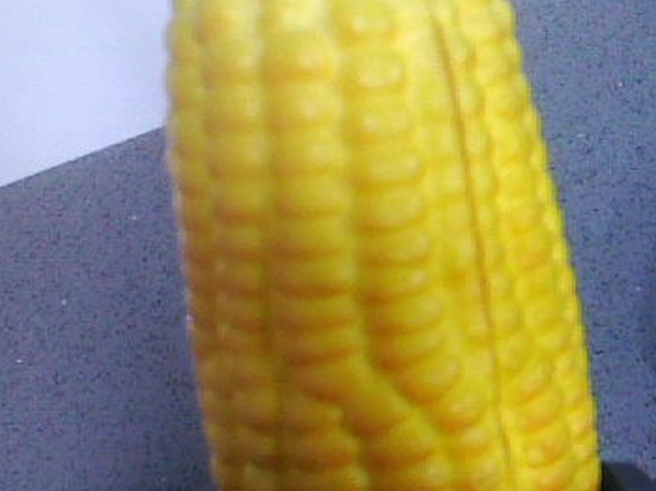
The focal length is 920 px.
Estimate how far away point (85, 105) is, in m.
0.566
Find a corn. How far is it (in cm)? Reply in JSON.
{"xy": [395, 396], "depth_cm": 8.8}
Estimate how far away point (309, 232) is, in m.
0.086
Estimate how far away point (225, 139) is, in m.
0.087
